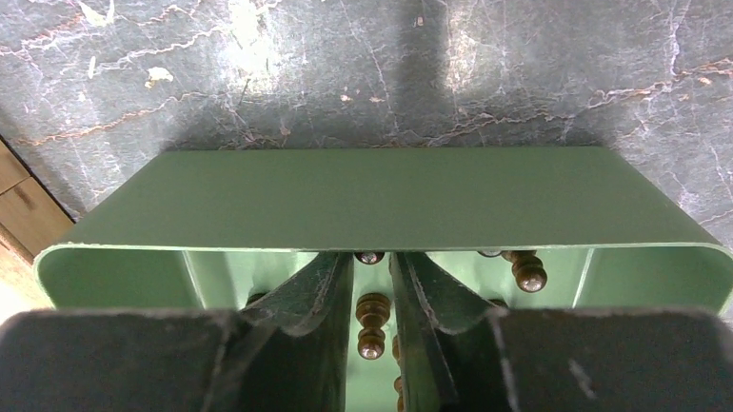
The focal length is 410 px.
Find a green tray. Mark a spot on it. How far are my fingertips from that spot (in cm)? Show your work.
Where the fingertips would meet: at (371, 233), depth ≈ 14.9 cm
Green tray: at (220, 219), depth ≈ 11.0 cm
Ahead = object depth − fingertip depth = 11.0 − 14.9 = -3.9 cm
Right of the fingertips ≈ -4.0 cm
Down from the fingertips ≈ -0.8 cm
Total distance = √(ahead² + right² + down²) = √((-3.9)² + (-4.0)² + (-0.8)²) = 5.6 cm
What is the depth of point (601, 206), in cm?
11.0
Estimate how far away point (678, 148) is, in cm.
14.7
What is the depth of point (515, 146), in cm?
14.8
